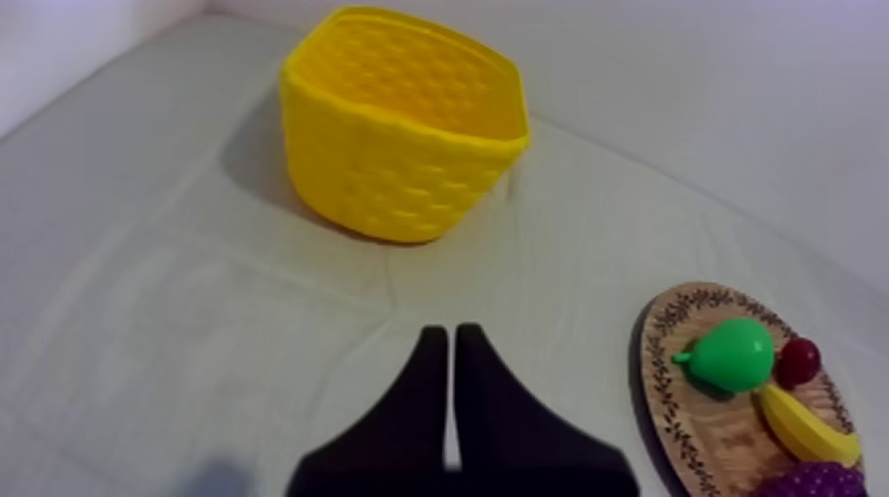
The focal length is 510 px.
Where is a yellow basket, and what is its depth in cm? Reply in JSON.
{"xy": [402, 97], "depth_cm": 54.1}
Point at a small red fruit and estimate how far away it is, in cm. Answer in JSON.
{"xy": [798, 366], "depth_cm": 43.2}
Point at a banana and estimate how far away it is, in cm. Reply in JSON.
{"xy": [810, 439], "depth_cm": 35.9}
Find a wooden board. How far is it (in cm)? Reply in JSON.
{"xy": [724, 451], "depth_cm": 36.2}
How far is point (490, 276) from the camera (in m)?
0.43
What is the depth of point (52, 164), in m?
0.35
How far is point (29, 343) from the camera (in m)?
0.24
